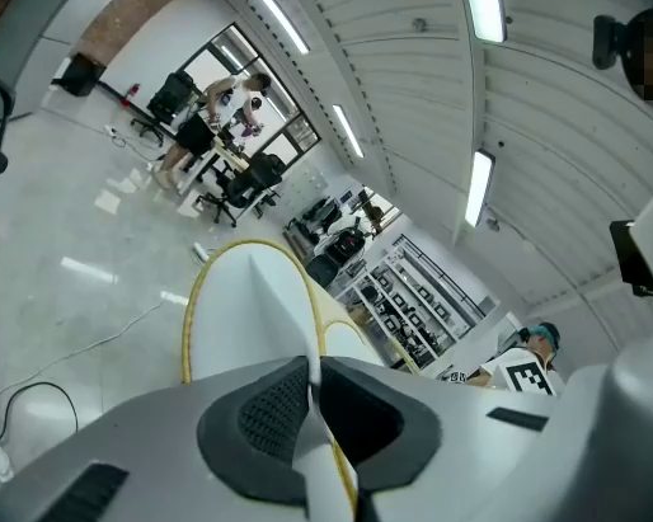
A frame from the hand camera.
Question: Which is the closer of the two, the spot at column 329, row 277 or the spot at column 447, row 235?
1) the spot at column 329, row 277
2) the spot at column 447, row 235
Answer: 1

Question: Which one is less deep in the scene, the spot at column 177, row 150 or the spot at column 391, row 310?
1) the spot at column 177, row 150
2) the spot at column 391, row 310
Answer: 1

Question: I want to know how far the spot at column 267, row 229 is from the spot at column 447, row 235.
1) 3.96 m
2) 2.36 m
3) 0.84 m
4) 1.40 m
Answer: 1

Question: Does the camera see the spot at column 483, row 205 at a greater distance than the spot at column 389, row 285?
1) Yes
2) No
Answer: 2

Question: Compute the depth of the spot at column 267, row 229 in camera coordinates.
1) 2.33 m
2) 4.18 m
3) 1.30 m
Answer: 2

